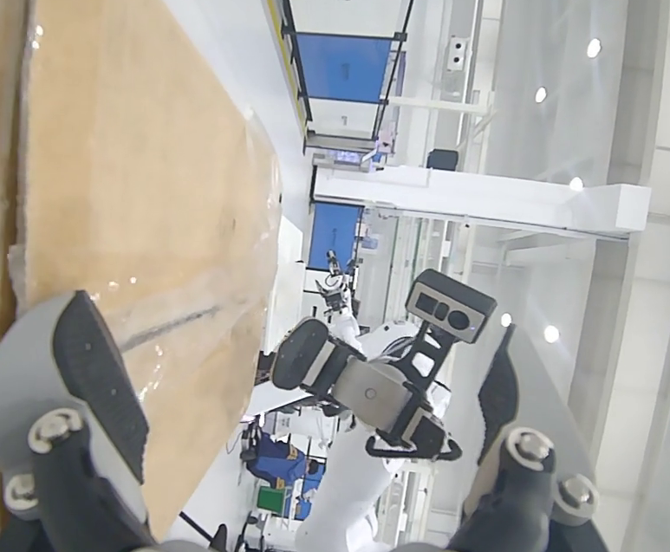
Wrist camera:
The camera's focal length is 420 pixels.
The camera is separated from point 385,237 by 730.5 centimeters.
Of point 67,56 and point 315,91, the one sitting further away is point 315,91.
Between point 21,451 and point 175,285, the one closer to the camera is point 21,451.
